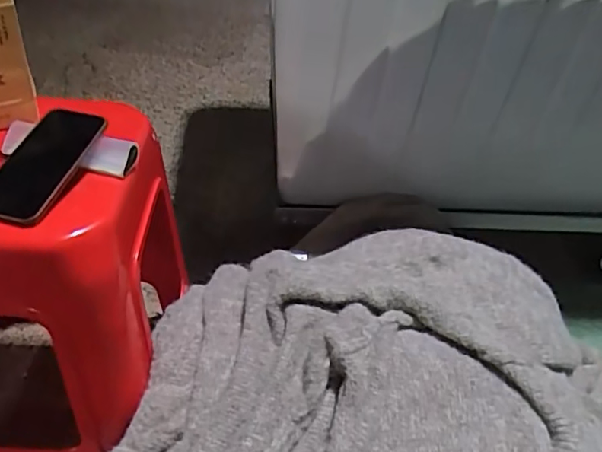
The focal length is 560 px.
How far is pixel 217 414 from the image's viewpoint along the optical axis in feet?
1.914

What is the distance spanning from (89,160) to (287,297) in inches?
10.55

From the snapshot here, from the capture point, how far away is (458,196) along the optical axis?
43.17 inches

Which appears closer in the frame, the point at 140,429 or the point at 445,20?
the point at 140,429

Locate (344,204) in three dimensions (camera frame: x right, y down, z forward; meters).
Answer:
(0.080, -0.041, 1.054)

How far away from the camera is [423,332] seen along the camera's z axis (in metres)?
0.665

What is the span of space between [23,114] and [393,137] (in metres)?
0.610

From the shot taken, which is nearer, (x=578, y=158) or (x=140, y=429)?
(x=140, y=429)

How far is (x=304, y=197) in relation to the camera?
43.00 inches

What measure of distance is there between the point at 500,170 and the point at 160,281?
0.652m

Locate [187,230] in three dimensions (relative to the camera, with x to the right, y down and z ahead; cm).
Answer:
(-26.4, 1.1, 128.5)

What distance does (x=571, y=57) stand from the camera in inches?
34.75

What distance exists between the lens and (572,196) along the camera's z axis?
1109 mm

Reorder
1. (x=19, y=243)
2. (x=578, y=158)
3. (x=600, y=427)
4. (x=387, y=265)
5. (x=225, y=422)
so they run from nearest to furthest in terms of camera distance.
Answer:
(x=19, y=243) < (x=225, y=422) < (x=387, y=265) < (x=600, y=427) < (x=578, y=158)

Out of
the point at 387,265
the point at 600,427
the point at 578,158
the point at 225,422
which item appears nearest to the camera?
the point at 225,422

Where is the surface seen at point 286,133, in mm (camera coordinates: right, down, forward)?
(-26, -165, 990)

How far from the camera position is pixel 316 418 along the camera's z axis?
608mm

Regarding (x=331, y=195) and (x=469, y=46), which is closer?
(x=469, y=46)

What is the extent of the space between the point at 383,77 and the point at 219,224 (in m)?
0.525

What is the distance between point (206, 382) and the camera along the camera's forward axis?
2.008ft

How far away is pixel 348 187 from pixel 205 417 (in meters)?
0.589

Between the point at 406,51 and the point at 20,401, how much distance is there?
0.855 metres

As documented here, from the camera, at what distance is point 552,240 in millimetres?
1191
